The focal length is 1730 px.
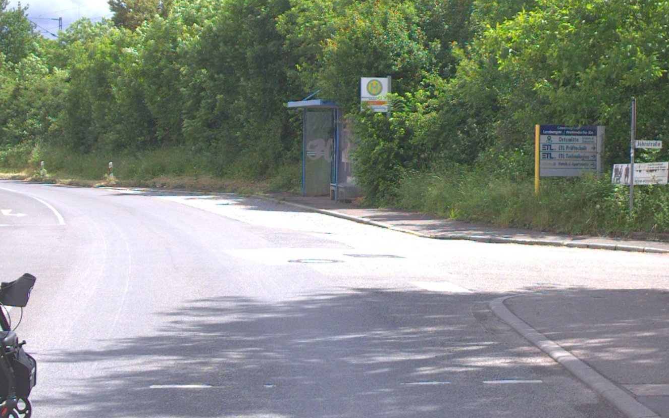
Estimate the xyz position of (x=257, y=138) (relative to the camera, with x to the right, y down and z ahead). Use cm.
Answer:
(-298, -273, 6703)

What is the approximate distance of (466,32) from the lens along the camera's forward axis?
1851 inches

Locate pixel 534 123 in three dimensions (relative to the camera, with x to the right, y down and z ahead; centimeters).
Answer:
(480, -203, 4140)

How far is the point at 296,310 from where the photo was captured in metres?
16.2

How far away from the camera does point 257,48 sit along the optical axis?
6263 cm

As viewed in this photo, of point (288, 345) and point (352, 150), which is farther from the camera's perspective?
point (352, 150)

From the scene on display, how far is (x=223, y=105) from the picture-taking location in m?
71.3

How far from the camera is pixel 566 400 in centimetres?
1036

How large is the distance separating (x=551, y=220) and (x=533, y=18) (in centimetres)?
468

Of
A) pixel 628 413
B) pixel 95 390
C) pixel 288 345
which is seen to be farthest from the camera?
pixel 288 345

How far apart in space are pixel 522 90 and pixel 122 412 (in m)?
32.5

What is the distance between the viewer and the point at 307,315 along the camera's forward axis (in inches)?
614

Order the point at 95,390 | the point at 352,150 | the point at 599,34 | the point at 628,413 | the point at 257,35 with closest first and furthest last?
the point at 628,413 → the point at 95,390 → the point at 599,34 → the point at 352,150 → the point at 257,35

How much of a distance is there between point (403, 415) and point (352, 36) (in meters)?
38.6

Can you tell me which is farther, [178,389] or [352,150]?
[352,150]

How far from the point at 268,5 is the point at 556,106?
25.6 meters

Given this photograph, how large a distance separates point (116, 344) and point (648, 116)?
21472mm

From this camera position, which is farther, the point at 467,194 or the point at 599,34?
the point at 467,194

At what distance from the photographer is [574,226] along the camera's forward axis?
112ft

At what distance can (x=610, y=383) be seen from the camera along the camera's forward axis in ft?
35.5

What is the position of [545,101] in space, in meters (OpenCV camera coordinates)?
(4.63, -2.35, 37.97)

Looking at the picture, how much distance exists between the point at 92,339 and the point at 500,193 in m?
24.5

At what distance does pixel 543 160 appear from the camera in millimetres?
37361
